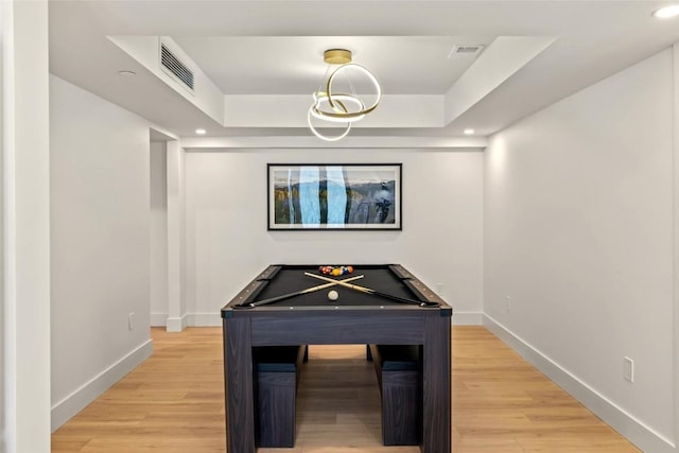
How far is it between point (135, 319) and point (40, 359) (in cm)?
244

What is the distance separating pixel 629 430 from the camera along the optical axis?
102 inches

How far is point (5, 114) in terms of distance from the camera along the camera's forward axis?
4.83ft

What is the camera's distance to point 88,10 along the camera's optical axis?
1889 millimetres

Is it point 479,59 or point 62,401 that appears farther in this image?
point 479,59

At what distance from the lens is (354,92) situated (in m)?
4.26

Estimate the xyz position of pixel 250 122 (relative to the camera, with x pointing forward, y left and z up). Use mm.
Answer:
(4445, 897, 1053)

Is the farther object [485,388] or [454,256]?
[454,256]

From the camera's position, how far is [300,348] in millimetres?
3076

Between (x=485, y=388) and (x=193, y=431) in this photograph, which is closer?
(x=193, y=431)

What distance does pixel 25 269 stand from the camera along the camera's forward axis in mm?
1522

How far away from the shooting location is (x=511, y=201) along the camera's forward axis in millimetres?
4395

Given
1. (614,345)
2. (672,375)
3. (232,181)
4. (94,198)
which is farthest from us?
(232,181)

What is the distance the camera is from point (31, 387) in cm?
154

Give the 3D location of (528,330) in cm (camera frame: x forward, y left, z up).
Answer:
(400, -172, -95)

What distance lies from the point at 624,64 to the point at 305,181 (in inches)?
131

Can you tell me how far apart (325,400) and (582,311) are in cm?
194

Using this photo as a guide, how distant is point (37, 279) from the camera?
1.58m

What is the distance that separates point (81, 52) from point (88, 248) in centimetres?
144

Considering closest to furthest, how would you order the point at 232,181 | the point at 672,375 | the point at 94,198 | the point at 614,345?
the point at 672,375, the point at 614,345, the point at 94,198, the point at 232,181

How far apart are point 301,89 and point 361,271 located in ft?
6.01

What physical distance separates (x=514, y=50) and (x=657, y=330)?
1.82 meters

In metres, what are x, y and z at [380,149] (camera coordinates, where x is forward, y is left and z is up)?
(5.18, -0.48, 0.91)
